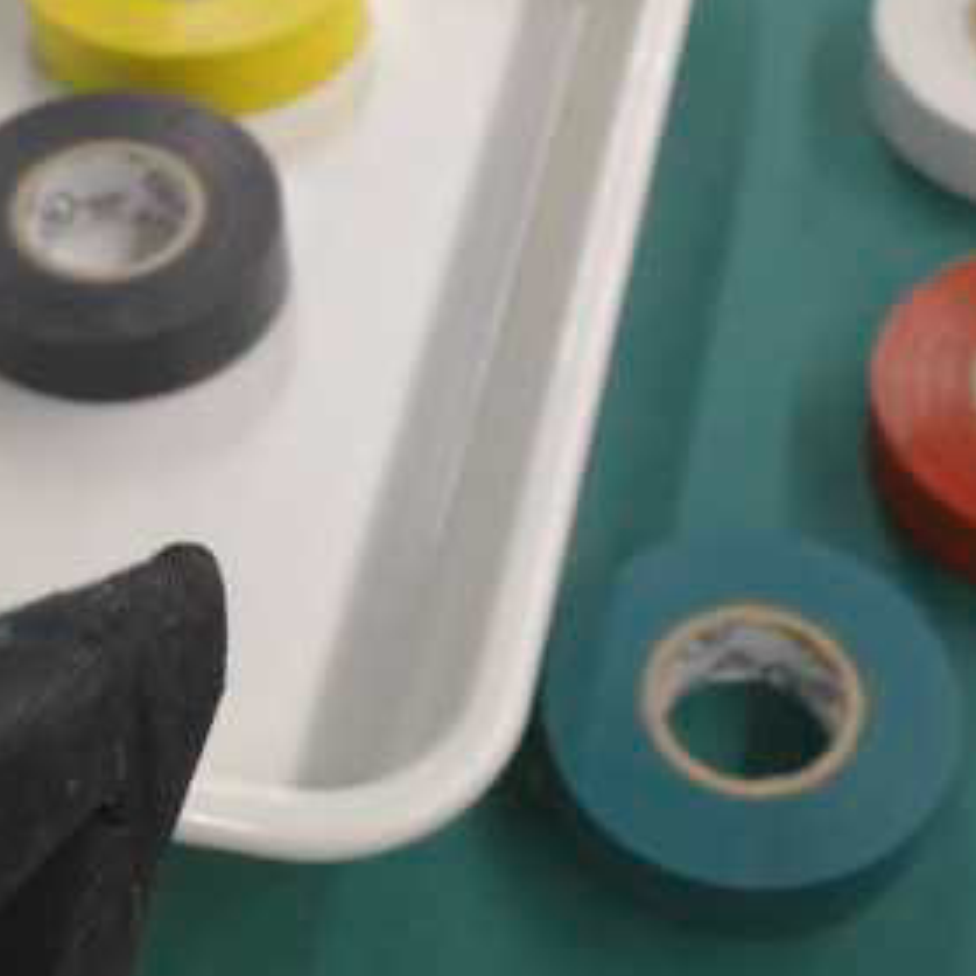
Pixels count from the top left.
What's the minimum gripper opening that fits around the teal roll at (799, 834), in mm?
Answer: ~69 millimeters
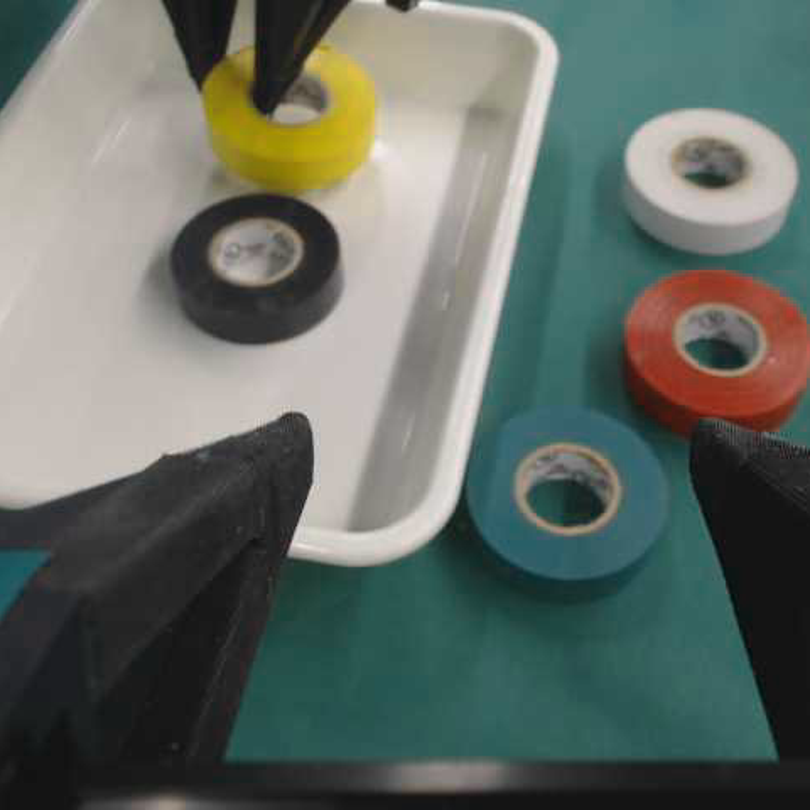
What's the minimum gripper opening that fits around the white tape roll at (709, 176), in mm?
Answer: ~74 millimeters
